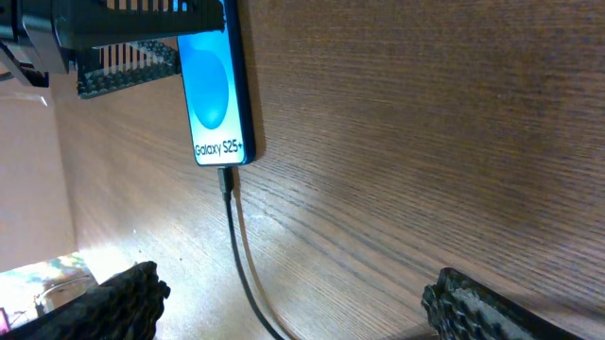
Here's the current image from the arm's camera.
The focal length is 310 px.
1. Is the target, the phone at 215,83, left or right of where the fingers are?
Left
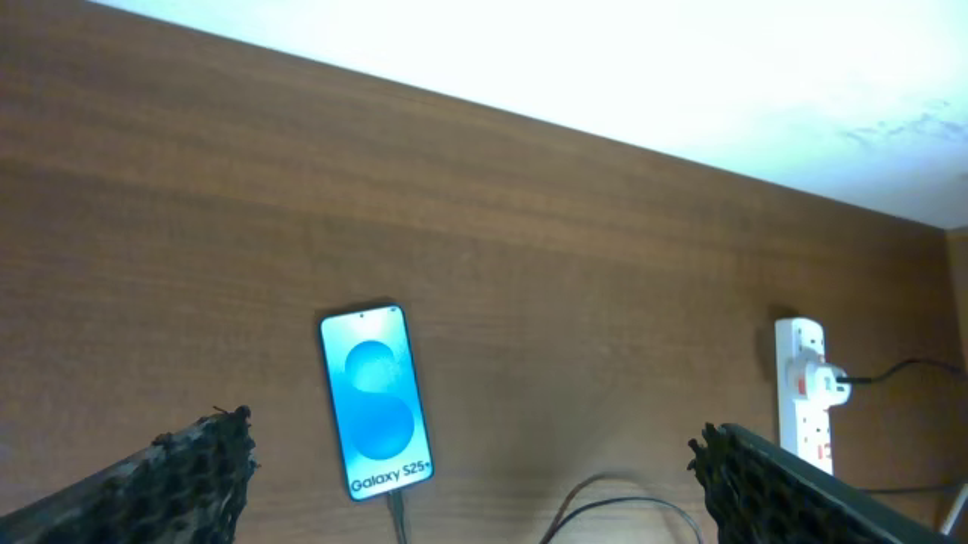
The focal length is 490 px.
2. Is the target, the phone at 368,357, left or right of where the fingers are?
Left
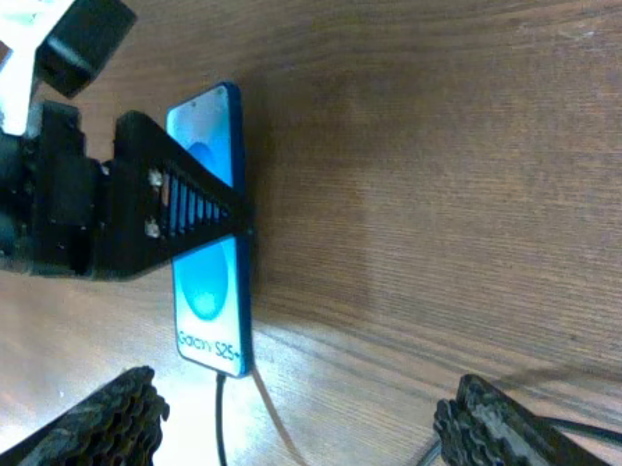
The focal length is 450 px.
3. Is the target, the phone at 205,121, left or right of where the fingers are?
Left
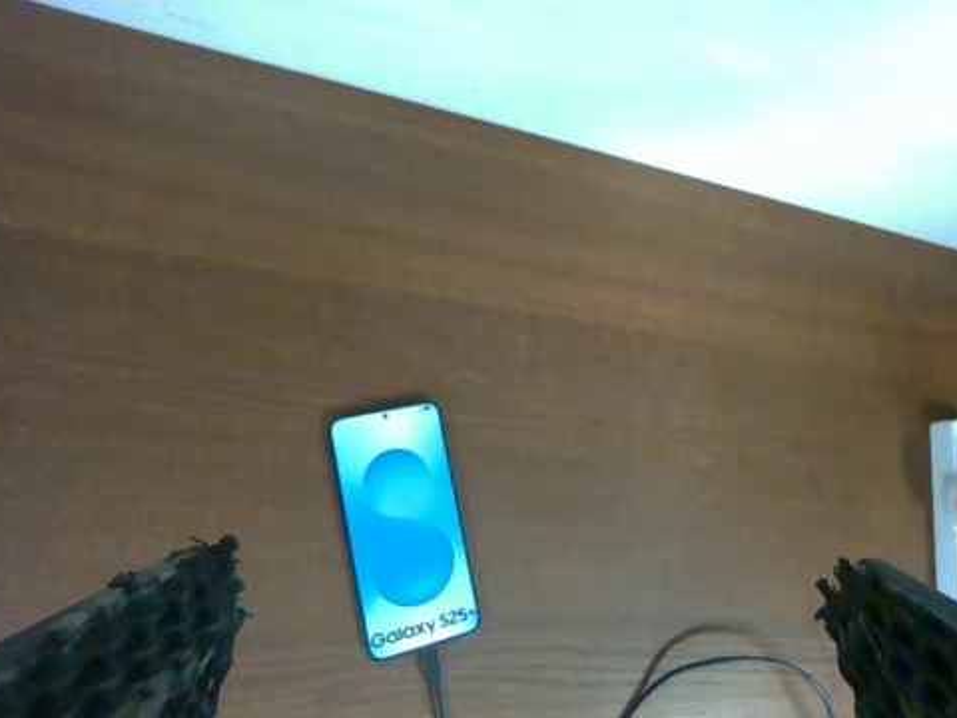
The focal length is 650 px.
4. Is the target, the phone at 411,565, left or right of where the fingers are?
Left
